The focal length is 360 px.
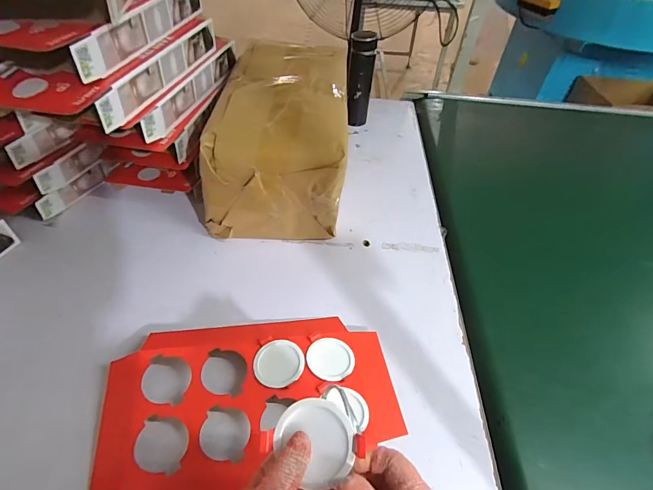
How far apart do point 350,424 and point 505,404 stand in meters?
0.356

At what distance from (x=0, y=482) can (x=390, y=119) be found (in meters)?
1.159

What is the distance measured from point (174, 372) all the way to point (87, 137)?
0.480 m

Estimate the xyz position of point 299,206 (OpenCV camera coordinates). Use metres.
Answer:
(-0.049, -0.070, 0.672)

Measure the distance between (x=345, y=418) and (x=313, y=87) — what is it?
0.648m

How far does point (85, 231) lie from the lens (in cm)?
71.6

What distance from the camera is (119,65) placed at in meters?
0.568

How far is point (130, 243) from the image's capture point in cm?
71.3

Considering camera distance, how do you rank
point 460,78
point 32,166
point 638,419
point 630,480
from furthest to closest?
1. point 460,78
2. point 32,166
3. point 638,419
4. point 630,480

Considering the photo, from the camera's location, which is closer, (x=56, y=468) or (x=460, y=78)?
(x=56, y=468)

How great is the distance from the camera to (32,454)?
20.34 inches

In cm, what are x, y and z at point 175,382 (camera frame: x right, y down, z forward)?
(-21.4, 19.7, 51.0)

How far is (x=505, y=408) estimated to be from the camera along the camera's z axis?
53.2 centimetres

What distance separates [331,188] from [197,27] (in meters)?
0.399

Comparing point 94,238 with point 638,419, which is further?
point 94,238

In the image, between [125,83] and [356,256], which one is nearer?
[125,83]

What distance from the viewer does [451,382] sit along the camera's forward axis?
55.1 cm

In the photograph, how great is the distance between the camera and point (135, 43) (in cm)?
59.5

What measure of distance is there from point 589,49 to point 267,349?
101.41 inches

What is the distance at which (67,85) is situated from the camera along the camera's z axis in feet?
1.748

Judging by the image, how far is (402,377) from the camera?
1.817 feet

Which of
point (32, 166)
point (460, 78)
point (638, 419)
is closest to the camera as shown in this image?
point (638, 419)

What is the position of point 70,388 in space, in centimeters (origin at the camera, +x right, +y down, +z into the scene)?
(-40.8, 23.1, 57.5)
